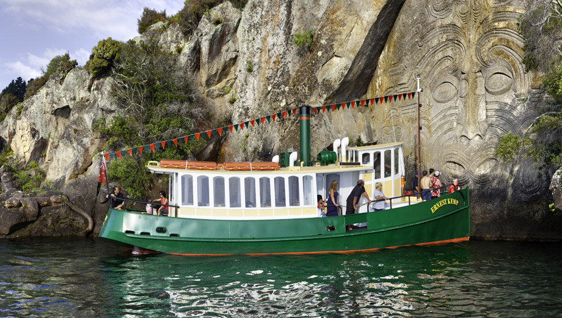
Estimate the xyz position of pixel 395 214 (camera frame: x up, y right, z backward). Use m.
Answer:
(-1.65, 3.42, -13.79)

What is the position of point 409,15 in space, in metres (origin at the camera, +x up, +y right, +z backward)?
(6.47, 5.81, -20.88)

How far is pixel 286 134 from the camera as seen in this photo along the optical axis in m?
21.9

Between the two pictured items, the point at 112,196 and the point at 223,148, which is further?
the point at 223,148

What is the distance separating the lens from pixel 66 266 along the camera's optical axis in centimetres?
1252

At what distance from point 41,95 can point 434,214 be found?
953 inches

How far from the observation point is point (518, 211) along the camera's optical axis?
16.5m

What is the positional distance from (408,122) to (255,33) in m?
9.76

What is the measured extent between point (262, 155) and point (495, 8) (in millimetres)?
11806

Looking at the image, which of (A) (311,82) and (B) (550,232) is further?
(A) (311,82)

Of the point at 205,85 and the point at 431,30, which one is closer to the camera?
the point at 431,30

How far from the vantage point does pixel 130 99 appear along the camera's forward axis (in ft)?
73.9

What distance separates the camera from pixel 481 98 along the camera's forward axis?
18.5 meters

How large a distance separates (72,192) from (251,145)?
8.61 m

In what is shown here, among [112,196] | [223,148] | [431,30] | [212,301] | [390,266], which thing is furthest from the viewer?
[223,148]

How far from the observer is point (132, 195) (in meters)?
20.2

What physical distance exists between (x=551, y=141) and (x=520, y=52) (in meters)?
3.96

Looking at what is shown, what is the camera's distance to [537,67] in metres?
15.6

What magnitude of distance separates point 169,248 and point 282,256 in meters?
3.32

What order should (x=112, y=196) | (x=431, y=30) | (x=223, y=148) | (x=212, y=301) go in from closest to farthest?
(x=212, y=301)
(x=112, y=196)
(x=431, y=30)
(x=223, y=148)

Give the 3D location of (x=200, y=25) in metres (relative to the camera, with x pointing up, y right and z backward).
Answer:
(7.56, -4.55, -26.19)

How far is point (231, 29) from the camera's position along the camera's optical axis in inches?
1022

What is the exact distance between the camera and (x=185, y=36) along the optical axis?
26719mm
